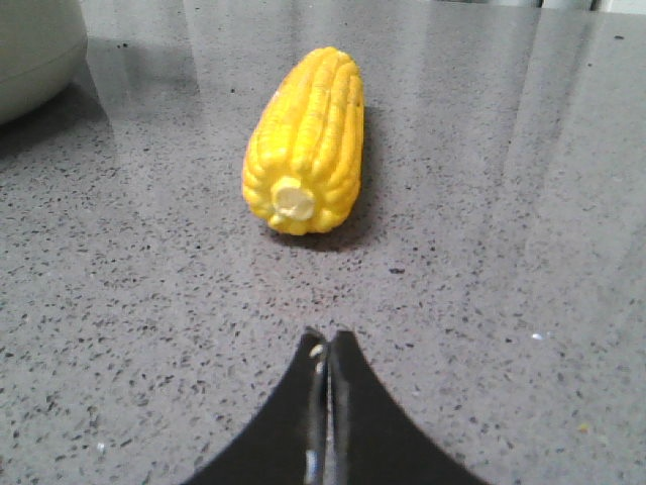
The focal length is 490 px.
Operator: Does the camera see the pot near 35,45 at a greater distance than the point at 501,452?
[a] Yes [b] No
Robot: [a] Yes
Operator: Does the camera see the point at 240,302 at a greater distance than the point at 516,423?
[a] No [b] Yes
Robot: [b] Yes
Operator: Does the camera see the point at 113,191 at a greater distance than the point at 204,49?
[a] No [b] Yes
Robot: [a] No
Operator: Does the camera see the point at 340,178 at a greater distance than the point at 498,423?
[a] Yes [b] No
Robot: [a] Yes
